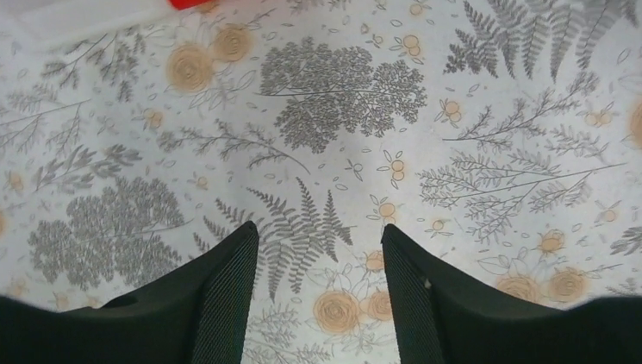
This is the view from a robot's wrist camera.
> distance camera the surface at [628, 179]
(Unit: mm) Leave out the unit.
279
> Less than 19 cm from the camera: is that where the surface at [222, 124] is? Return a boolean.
False
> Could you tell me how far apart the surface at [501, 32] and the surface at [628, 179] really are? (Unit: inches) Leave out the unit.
5.9
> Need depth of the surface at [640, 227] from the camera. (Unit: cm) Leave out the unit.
28.3
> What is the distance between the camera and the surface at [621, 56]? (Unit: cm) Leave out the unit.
27.0
